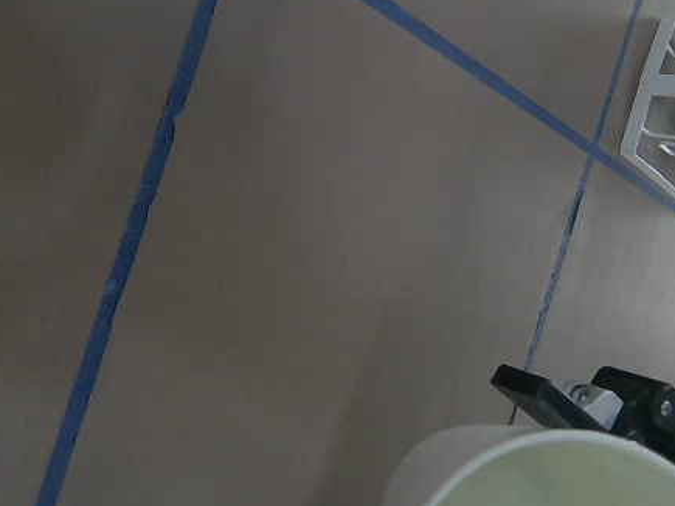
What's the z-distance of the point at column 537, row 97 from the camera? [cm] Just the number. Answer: 53.1
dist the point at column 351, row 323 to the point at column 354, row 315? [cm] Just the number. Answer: 0.5
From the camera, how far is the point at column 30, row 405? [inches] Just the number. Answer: 12.3
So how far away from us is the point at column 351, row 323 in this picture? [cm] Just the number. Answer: 44.3
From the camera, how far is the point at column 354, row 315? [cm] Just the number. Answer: 44.4
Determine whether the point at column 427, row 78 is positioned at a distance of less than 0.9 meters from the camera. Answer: yes
